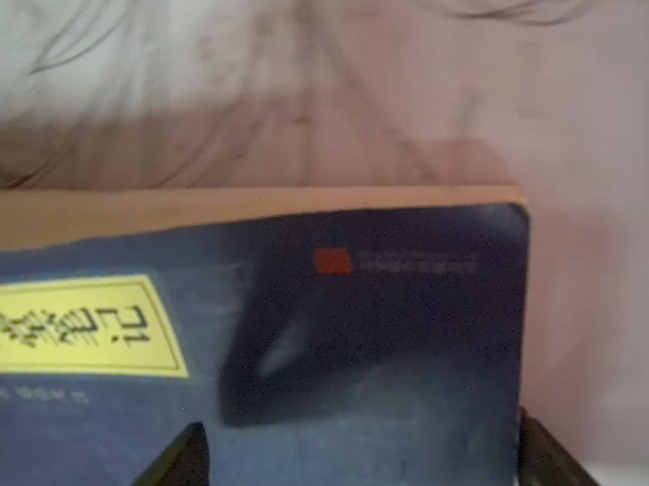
Q: From the camera's view, to which side is the gripper displaced from the yellow label at (81, 325), right or left?
A: right
Q: If the robot shifts sideways to the camera's right, does it go away from or toward the yellow label at (81, 325)?
A: away from
